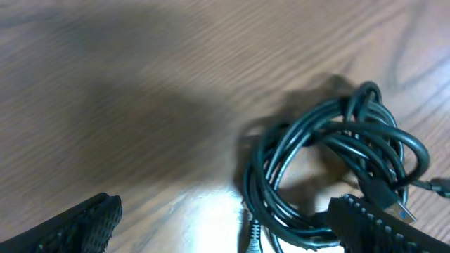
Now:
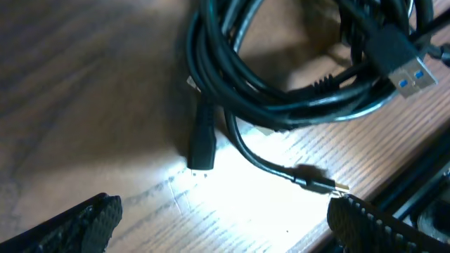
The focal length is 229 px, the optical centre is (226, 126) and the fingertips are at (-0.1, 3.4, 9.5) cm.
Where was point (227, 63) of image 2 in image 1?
[270, 200]
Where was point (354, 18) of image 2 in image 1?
[353, 169]
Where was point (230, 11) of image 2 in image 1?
[272, 165]
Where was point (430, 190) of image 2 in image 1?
out of view
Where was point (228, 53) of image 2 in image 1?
[272, 194]
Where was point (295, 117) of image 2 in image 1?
[318, 240]
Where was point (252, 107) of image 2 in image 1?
[286, 232]
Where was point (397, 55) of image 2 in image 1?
[384, 198]
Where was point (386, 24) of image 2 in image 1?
[374, 178]
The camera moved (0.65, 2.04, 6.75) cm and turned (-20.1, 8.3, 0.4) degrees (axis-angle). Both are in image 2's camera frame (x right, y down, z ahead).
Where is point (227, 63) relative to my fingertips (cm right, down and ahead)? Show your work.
In image 1: (270, 200)
Lens distortion: small
Without the rotation = (270, 200) rotated by (20.1, -8.3, -0.4) degrees = (235, 116)
Parallax in y = 116 − 63 = 53 px
Pixels from centre = 116 − 126 = -10 px
Depth = (focal length × move down − pixels from centre × move ahead) ÷ parallax = (229 × 2.04 − (-10) × 6.75) ÷ 53 = (467.16 − (-67.5)) ÷ 53 = 534.66 ÷ 53 = 10.1 cm
Right of the camera = (x − centre x) × depth ÷ focal length = (227 − 226) × 10.1 ÷ 229 = 0.0 cm
Down from the camera = (y − centre y) × depth ÷ focal length = (63 − 126) × 10.1 ÷ 229 = -2.8 cm
Offset = (right, down, depth) − fingertips = (0.0, -2.8, 10.1) − (-0.1, 3.4, 9.5) = (0.1, -6.2, 0.6) cm
Between the fingers? no
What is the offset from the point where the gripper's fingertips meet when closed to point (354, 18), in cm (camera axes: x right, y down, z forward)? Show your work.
In image 1: (353, 169)
Lens distortion: small
Without the rotation = (353, 169) rotated by (20.1, -8.3, -0.4) degrees = (312, 87)
Parallax in y = 87 − 18 = 69 px
Pixels from centre = 87 − 126 = -39 px
Depth = (focal length × move down − pixels from centre × move ahead) ÷ parallax = (229 × 2.04 − (-39) × 6.75) ÷ 69 = (467.16 − (-263.25)) ÷ 69 = 730.41 ÷ 69 = 10.6 cm
Right of the camera = (x − centre x) × depth ÷ focal length = (354 − 226) × 10.6 ÷ 229 = 5.9 cm
Down from the camera = (y − centre y) × depth ÷ focal length = (18 − 126) × 10.6 ÷ 229 = -5.0 cm
Offset = (right, down, depth) − fingertips = (5.9, -5.0, 10.6) − (-0.1, 3.4, 9.5) = (6.0, -8.4, 1.1) cm
Between the fingers? no
